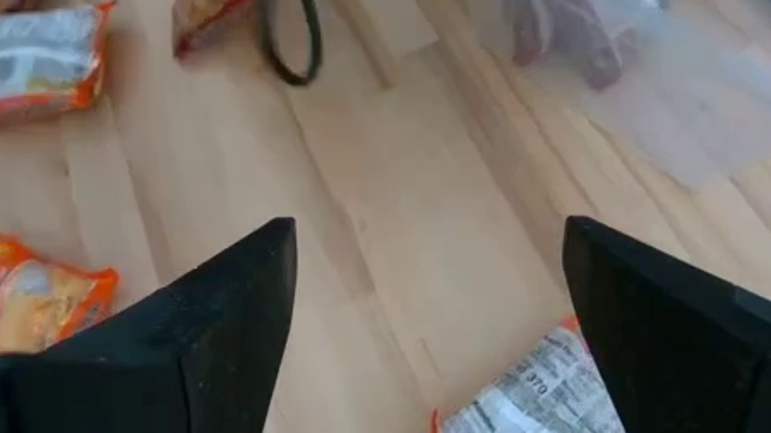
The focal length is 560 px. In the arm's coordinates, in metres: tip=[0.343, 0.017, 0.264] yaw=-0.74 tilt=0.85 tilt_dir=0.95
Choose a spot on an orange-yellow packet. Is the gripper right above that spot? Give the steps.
Orange-yellow packet: at (21, 300)
Where the gripper would land: (460, 375)
Gap right in the image ≈ -0.283 m
Gap up in the image ≈ 0.043 m
Image right, in the arm's axes = (cos(yaw), sin(yaw)) = (cos(-0.74), sin(-0.74)) = (0.738, -0.674)
Image up, in the arm's axes = (-sin(yaw), cos(yaw)) = (0.674, 0.738)
Move = gap right × image right + gap up × image up = -0.283 × (0.738, -0.674) + 0.043 × (0.674, 0.738) = (-0.180, 0.222) m
Goal = tip + move = (0.343, 0.017) + (-0.180, 0.222) = (0.163, 0.239) m
Distance to move = √((-0.180)² + 0.222²) = 0.286 m
Lined up (within 0.02 m)? 0.286 ≥ 0.02, so no
